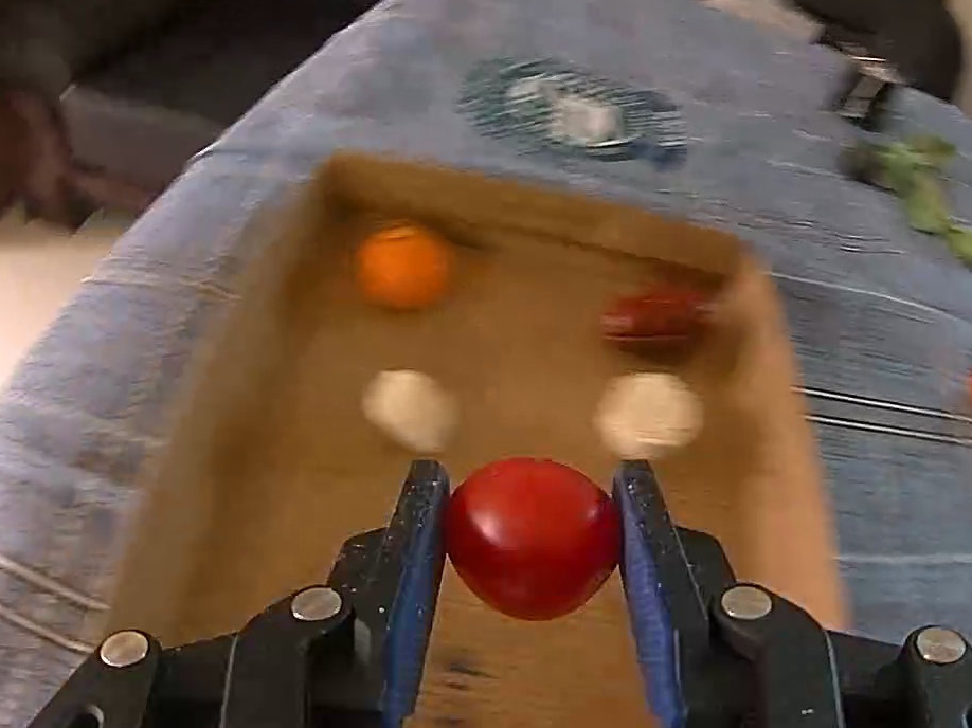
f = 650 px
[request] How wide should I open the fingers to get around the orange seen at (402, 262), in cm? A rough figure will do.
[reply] Just about 4cm.
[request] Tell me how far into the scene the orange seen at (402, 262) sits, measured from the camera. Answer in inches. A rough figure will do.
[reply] The camera is 10in from the orange seen at (402, 262).
